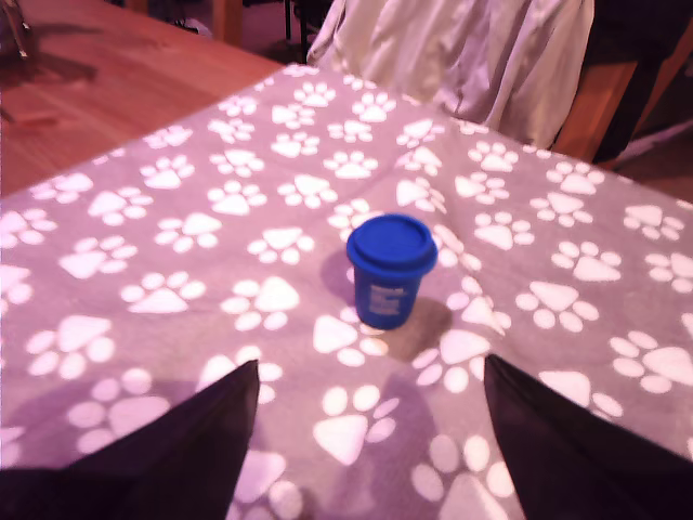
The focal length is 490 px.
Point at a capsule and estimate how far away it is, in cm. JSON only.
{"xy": [390, 269], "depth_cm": 18.2}
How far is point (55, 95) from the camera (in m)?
0.377
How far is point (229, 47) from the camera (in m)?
0.471
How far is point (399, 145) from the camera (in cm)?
33.0
